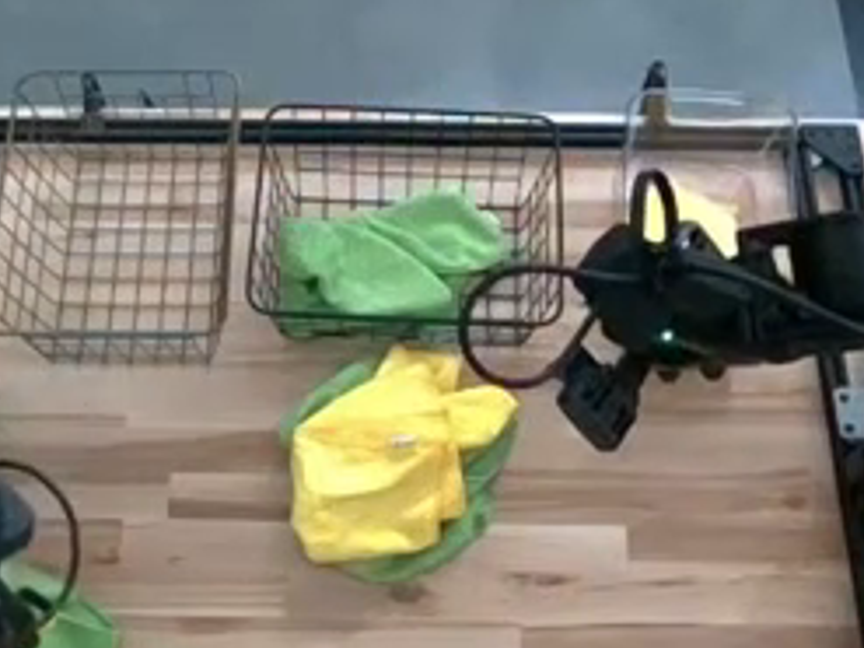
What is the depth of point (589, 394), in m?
0.75
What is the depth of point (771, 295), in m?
0.65
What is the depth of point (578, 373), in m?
0.76
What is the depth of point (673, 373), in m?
0.78
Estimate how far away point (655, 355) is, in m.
0.76
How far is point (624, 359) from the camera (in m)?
0.78
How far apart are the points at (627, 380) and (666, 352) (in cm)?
3.6
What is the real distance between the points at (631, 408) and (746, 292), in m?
0.14
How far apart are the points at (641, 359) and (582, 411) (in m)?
0.07
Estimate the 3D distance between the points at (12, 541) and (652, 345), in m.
0.51
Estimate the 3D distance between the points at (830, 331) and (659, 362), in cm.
14.8
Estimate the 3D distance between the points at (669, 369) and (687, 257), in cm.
15.9
